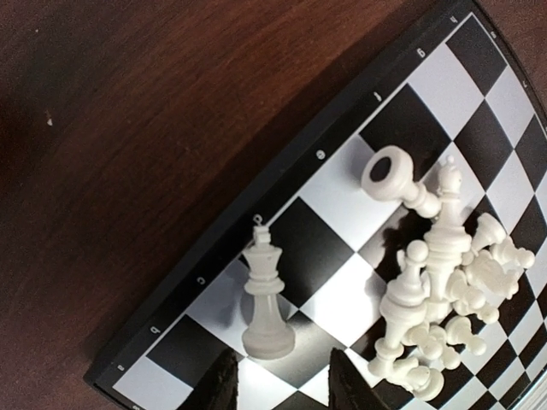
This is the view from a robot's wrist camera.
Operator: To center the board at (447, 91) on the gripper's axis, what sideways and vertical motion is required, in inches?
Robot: 2.7 inches right / 3.6 inches up
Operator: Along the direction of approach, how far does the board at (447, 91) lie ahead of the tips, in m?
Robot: 0.051 metres
